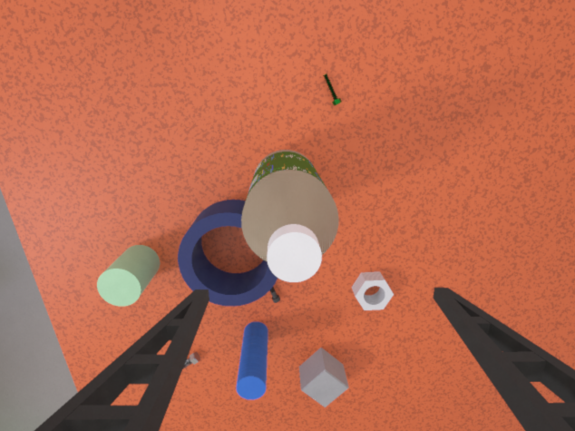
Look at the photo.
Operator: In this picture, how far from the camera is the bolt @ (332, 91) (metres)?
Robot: 0.336 metres
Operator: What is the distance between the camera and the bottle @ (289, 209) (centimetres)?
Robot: 21.0 centimetres
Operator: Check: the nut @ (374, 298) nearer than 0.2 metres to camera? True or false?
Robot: false
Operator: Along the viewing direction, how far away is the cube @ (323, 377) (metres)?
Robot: 0.401 metres
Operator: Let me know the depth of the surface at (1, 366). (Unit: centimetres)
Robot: 136.8 centimetres
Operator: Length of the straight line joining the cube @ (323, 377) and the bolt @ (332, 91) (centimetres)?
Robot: 31.9 centimetres
